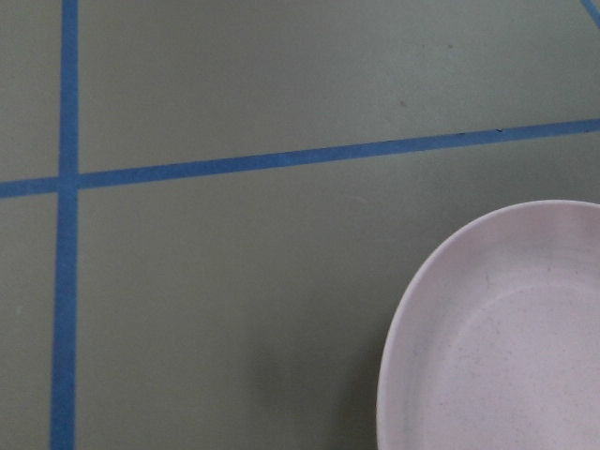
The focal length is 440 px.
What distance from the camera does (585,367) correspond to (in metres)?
0.221

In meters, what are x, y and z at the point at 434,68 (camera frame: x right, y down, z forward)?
(0.094, -0.111, 0.306)

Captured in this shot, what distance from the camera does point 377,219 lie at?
0.250 m

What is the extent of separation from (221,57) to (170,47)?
0.034 meters

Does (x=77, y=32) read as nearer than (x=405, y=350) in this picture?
No

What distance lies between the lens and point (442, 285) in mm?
211

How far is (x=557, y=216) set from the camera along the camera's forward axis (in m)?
0.227

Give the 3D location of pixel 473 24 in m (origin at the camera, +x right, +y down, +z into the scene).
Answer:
(0.132, -0.154, 0.330)

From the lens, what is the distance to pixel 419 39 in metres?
0.316

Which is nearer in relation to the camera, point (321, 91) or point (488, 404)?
point (488, 404)

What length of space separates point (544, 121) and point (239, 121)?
0.207m

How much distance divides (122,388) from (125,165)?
11.9 centimetres

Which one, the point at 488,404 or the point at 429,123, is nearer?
the point at 488,404

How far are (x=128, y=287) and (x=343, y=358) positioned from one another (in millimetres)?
112

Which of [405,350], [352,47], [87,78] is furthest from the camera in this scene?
[352,47]

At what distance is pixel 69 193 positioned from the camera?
233 millimetres

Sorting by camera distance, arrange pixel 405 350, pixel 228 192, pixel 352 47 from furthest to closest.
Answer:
pixel 352 47, pixel 228 192, pixel 405 350

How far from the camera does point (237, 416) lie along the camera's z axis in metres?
0.199

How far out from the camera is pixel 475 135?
285 mm

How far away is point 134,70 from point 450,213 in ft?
0.698

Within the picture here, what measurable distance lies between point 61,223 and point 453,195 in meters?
0.220

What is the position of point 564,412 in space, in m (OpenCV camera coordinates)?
(0.129, 0.090, 0.212)

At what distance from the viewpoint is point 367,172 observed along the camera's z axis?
263mm
